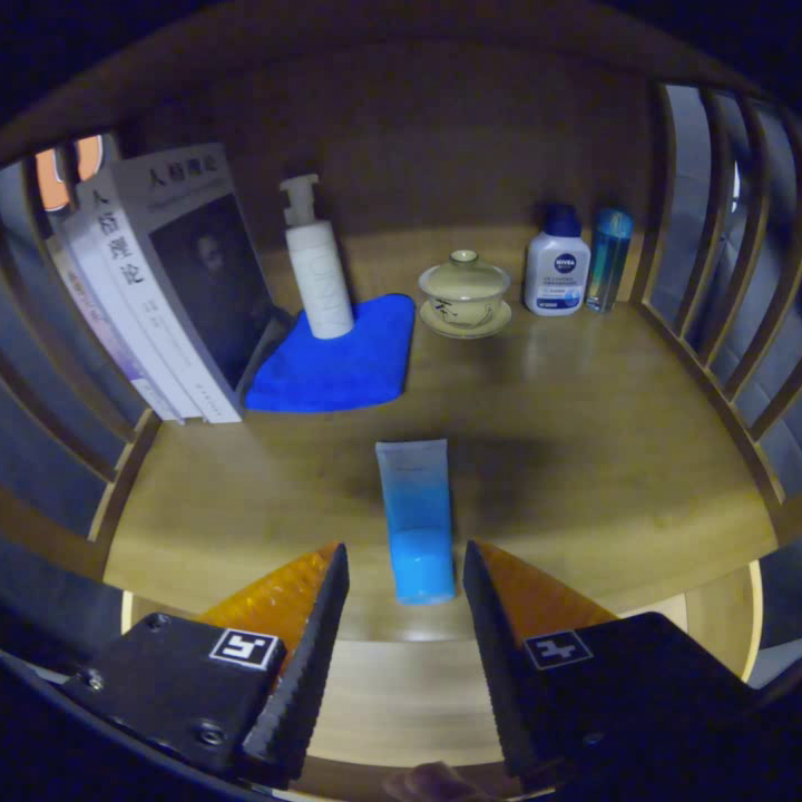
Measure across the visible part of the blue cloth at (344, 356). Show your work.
Physical span ≈ 13.1 cm
Opposite edges: (256, 374), (409, 344)
Apparent span = √((409 - 256)² + (374 - 344)²) = 156 px
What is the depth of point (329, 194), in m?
0.260
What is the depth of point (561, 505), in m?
0.196
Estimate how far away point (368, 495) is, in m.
0.215
